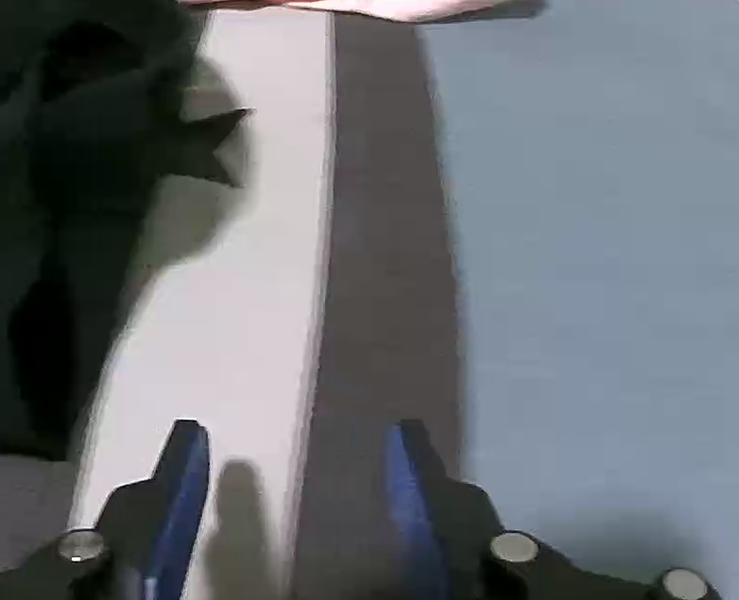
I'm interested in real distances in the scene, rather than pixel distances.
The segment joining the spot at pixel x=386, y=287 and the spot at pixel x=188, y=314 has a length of 61 millimetres.
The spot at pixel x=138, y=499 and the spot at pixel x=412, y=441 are 52 millimetres apart.
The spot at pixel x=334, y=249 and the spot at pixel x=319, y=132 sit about 55 millimetres from each other.
